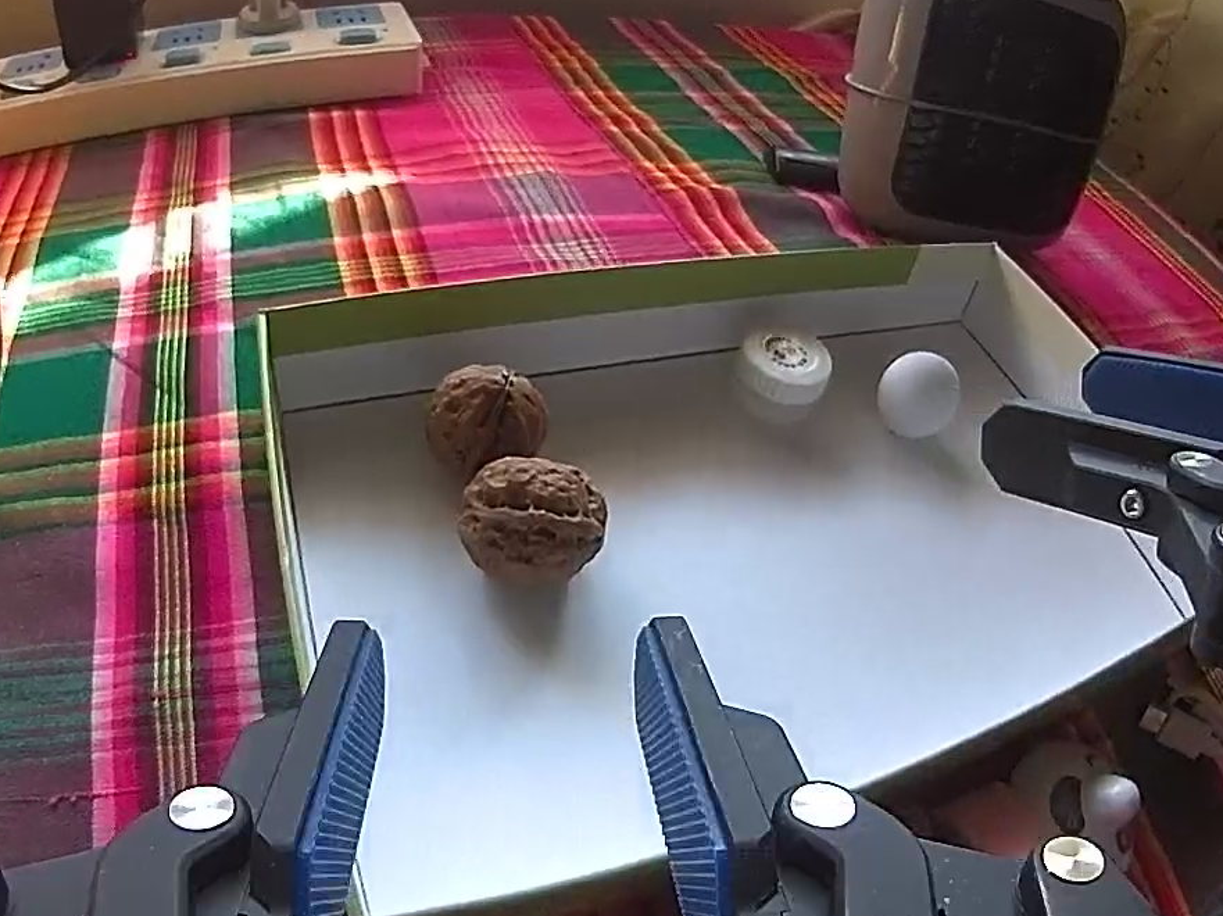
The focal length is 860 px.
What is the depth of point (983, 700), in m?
0.176
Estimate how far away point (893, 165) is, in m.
0.293
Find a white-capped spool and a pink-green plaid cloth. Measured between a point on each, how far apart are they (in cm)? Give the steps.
White-capped spool: at (779, 362), depth ≈ 22.6 cm
Pink-green plaid cloth: at (7, 657), depth ≈ 16.9 cm
Offset in the image plane ≈ 20.2 cm
Depth offset = 22.6 − 16.9 = 5.7 cm
Total distance = √(offset in the image plane² + depth offset²) = √(20.2² + 5.7²) = 21.0 cm
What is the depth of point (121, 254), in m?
0.278
